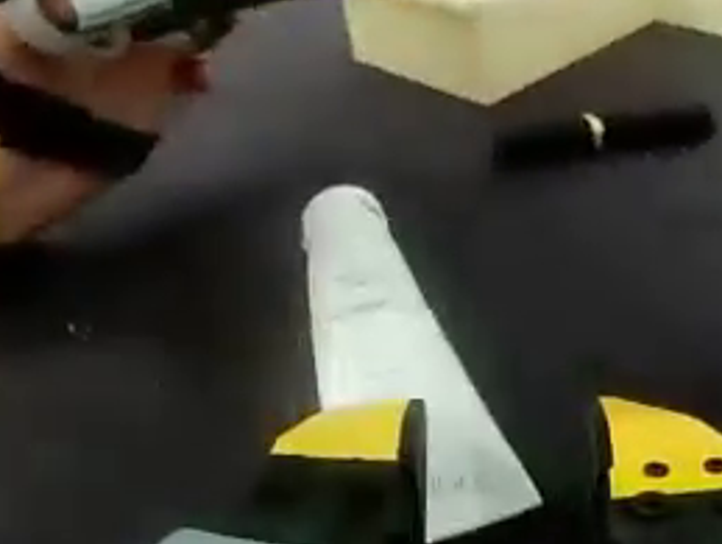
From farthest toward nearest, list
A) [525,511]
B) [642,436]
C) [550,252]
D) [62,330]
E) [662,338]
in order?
[62,330]
[550,252]
[662,338]
[525,511]
[642,436]

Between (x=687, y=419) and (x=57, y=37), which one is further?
(x=57, y=37)

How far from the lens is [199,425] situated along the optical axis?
0.166 meters

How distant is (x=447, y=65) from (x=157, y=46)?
0.151m

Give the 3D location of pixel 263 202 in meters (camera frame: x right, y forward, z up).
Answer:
(-0.043, 0.254, 0.029)

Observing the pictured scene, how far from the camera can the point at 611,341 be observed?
154 millimetres

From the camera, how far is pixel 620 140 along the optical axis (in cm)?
22.3

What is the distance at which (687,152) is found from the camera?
0.215m

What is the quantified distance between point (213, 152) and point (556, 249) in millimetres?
191

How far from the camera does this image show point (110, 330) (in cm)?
20.6

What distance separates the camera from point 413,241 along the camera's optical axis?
8.31 inches

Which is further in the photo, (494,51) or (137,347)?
(494,51)

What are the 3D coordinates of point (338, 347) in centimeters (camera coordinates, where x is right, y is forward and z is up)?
(-0.6, 15.7, -2.0)

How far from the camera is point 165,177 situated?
0.955 feet

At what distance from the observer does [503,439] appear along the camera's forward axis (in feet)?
0.441

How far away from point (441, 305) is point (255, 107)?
0.207m

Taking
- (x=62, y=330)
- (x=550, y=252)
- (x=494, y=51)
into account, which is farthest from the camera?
(x=494, y=51)

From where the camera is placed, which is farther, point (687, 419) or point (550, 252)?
point (550, 252)

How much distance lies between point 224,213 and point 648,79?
0.225m

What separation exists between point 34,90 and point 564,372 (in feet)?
0.634

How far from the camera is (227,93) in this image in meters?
0.366

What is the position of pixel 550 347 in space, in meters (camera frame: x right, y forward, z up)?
(0.052, 0.160, -0.022)

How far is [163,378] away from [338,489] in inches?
4.45
